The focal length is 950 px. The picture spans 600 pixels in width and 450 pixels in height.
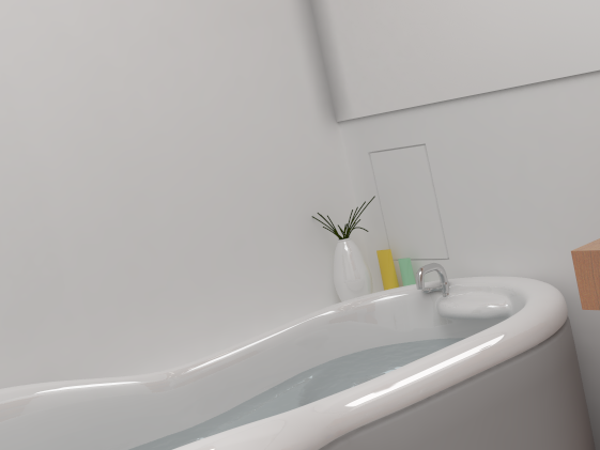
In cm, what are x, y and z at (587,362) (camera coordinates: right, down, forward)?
(72, 35, 238)

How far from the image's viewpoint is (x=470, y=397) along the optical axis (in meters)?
1.89

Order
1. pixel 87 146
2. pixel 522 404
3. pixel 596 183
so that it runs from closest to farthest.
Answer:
1. pixel 522 404
2. pixel 596 183
3. pixel 87 146

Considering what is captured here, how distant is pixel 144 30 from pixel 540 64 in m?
1.02

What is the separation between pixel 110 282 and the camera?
7.92ft

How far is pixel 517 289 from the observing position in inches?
91.2

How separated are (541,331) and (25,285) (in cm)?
120

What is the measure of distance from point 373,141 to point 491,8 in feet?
1.98

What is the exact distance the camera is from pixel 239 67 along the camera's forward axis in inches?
105

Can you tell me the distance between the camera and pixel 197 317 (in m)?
2.56

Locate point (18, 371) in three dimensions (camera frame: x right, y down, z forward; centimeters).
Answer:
(-67, 35, 226)

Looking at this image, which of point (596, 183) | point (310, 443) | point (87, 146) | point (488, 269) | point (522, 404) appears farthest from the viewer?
point (488, 269)

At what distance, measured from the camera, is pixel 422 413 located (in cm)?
182

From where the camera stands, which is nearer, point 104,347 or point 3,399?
point 3,399

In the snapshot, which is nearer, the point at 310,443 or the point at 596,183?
the point at 310,443

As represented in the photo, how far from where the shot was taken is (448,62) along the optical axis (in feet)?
8.14

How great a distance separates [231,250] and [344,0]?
0.79m

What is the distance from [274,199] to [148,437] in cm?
83

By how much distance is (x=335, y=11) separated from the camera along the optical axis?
2770mm

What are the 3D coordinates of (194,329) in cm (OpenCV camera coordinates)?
(-28, 28, 256)

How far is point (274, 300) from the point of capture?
2.72 m

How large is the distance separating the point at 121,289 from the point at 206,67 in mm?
655

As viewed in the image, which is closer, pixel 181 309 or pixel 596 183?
pixel 596 183
